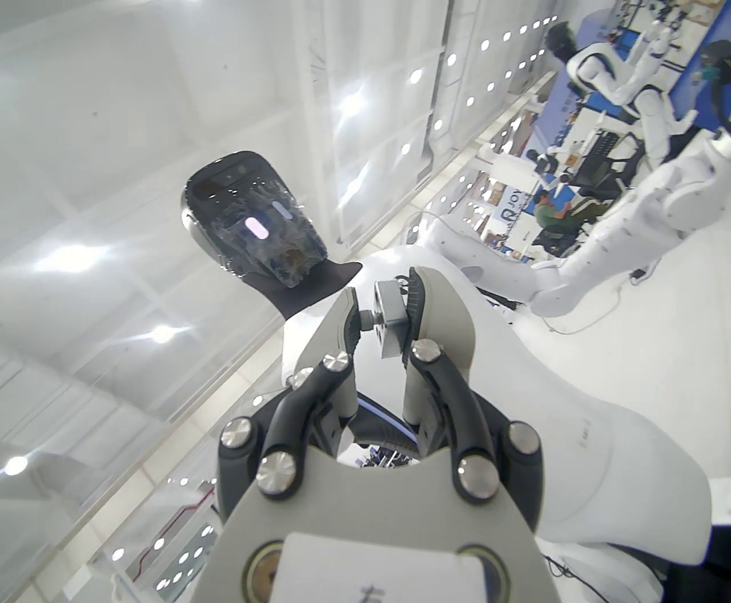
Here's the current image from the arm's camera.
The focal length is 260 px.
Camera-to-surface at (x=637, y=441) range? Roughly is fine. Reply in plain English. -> I'd estimate 0.3 metres.
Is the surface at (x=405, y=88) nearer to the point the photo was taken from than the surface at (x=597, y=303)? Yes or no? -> no
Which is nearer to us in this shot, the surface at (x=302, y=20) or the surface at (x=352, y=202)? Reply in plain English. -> Going with the surface at (x=302, y=20).
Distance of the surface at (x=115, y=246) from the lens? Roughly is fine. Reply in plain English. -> The depth is 2.2 metres.
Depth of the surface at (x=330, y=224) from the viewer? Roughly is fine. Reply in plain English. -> Somewhere near 4.0 metres.
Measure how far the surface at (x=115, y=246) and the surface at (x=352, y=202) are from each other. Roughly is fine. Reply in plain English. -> Around 2.8 metres, point to point.
